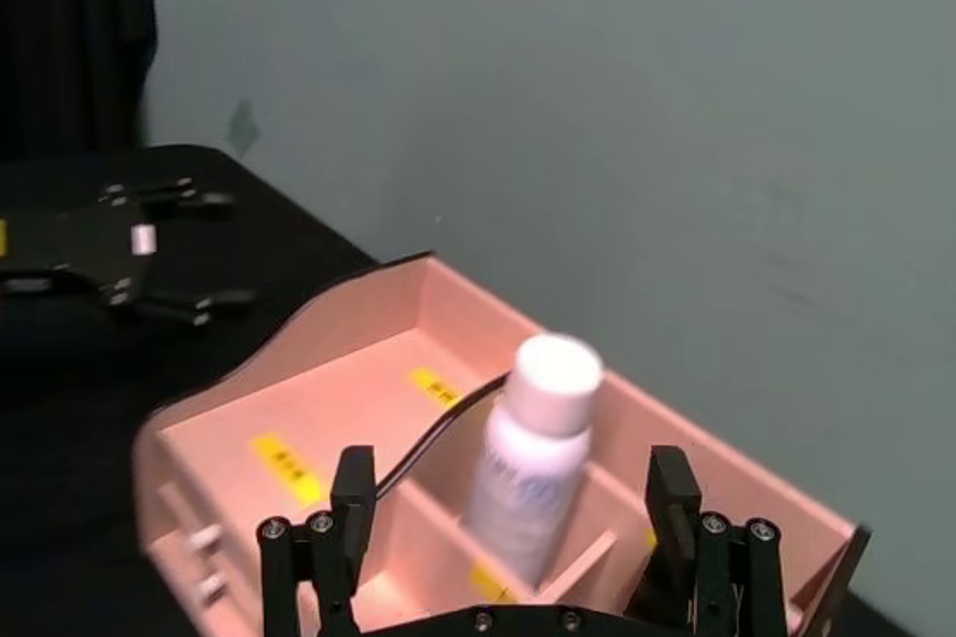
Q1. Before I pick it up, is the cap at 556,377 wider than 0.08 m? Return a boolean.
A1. False

